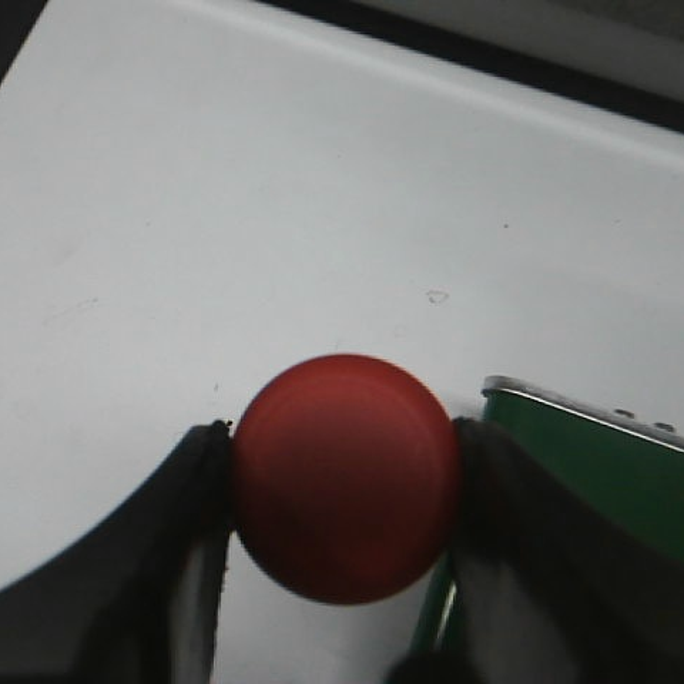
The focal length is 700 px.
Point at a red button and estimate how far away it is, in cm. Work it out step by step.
Pixel: (348, 466)
Edges: (347, 355), (347, 603)
Apparent size = 603 - 355 = 248 px
True size ≈ 3.8 cm
Depth = focal length * true size / apparent size = 700 * 3.8 / 248 = 10.7 cm
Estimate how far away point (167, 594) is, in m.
0.07
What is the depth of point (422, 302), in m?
0.31
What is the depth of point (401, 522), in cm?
10.6
